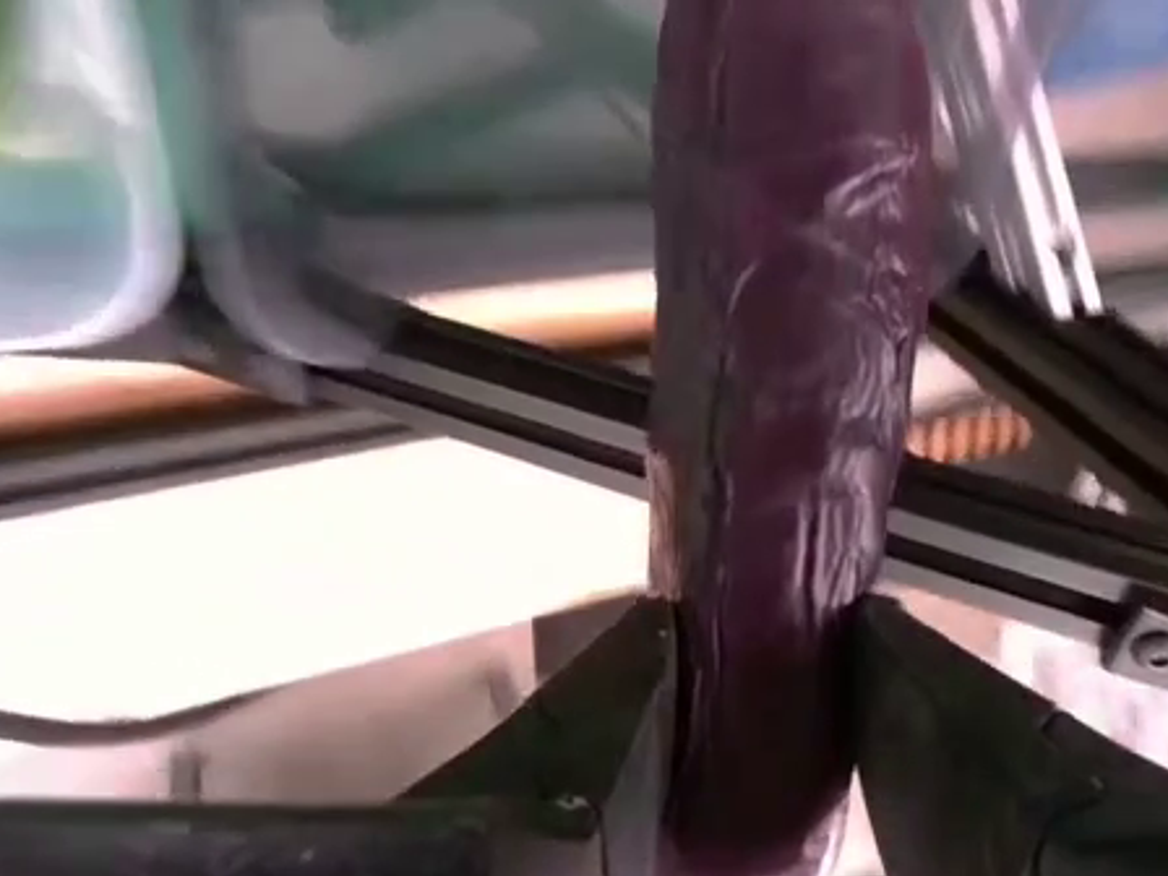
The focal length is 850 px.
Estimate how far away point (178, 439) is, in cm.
25.0
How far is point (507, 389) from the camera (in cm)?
19.2
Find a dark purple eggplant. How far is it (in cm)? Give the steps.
Location: (788, 314)
Opposite edges: (650, 466), (895, 471)
Size in the image = √((895 - 650)² + (471 - 466)²) = 245 px
True size ≈ 2.8 cm
Distance = focal length × true size / size in the image = 850 × 2.8 / 245 = 9.7 cm
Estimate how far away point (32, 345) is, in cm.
16.7
